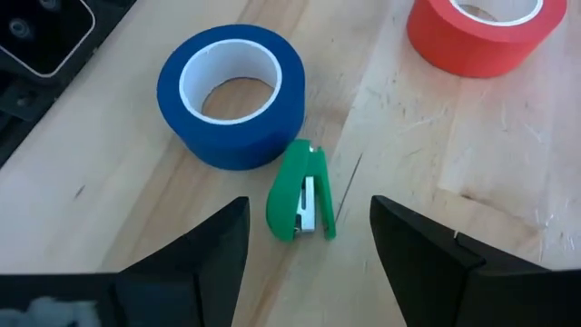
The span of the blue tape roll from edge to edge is 5.8 cm.
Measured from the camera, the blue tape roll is 12.8 cm away.
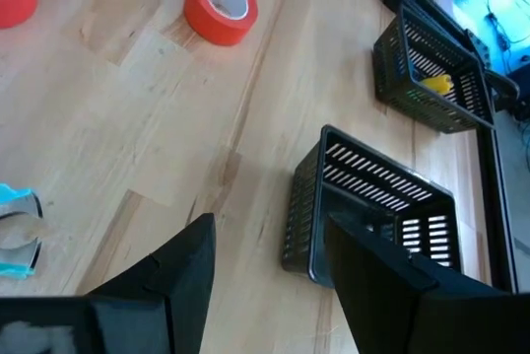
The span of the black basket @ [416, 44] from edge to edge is 17.2 cm.
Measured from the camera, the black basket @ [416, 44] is 40.8 cm away.
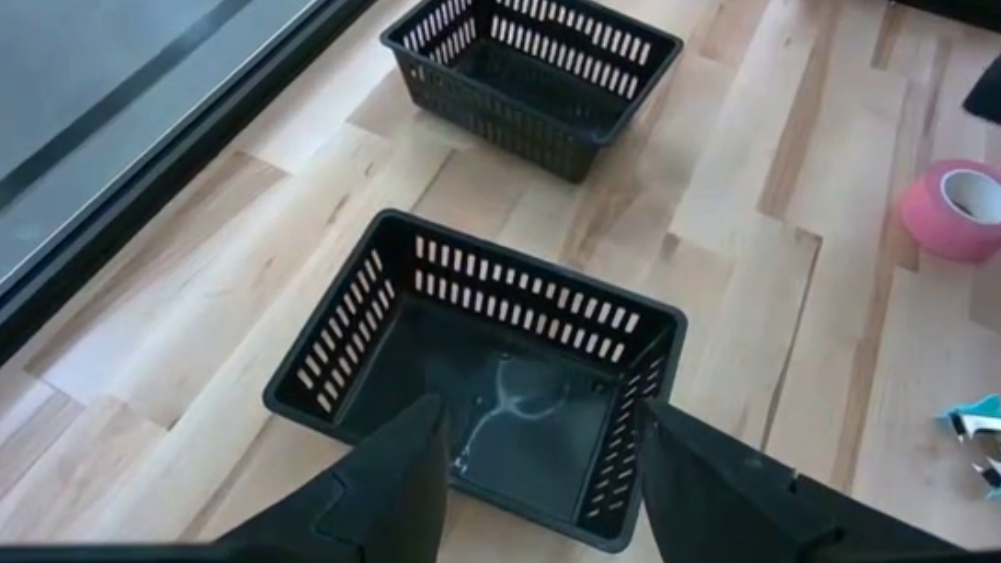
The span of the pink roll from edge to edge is 5.9 cm.
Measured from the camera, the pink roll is 37.3 cm away.
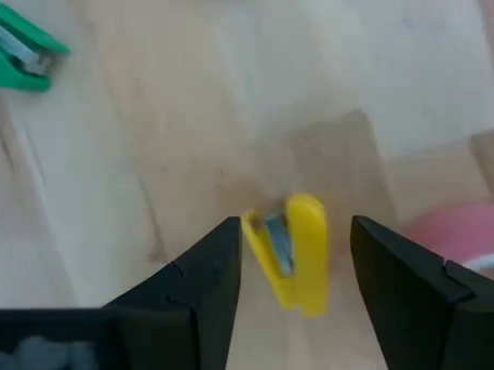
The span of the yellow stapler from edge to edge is 2.3 cm.
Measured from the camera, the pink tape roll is 10.6 cm away.
